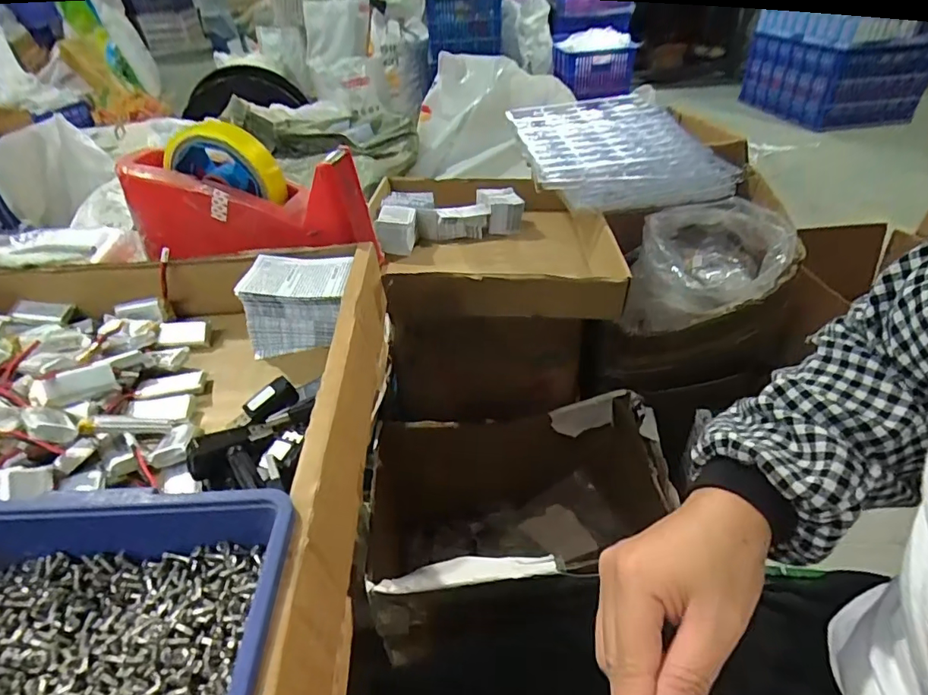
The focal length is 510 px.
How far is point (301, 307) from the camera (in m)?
0.347
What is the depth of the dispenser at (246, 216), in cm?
39.8
